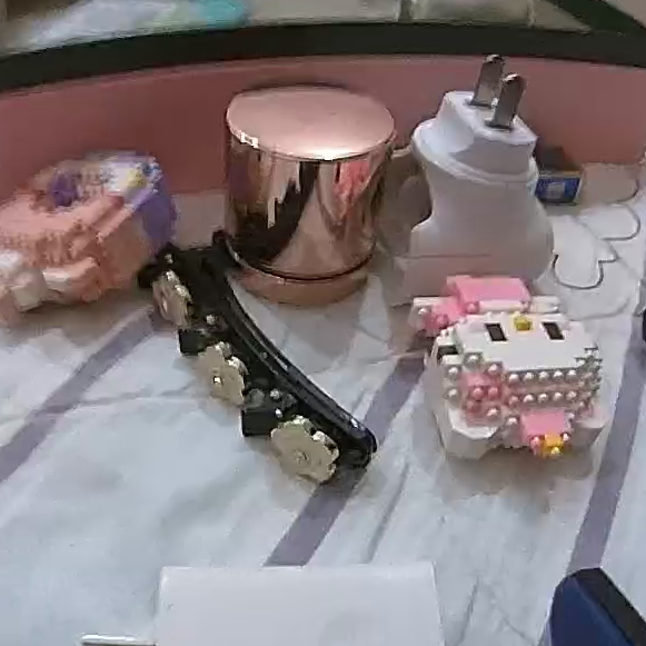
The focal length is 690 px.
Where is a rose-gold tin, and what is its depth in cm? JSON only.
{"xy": [307, 189], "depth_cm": 17.0}
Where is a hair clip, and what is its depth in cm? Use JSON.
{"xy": [269, 370], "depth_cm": 16.1}
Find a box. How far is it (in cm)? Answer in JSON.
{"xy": [280, 136], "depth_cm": 16.6}
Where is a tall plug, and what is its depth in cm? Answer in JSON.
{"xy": [477, 189], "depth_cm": 17.2}
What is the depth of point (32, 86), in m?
0.18
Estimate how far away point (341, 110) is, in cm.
17.6
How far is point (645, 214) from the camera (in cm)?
23.3
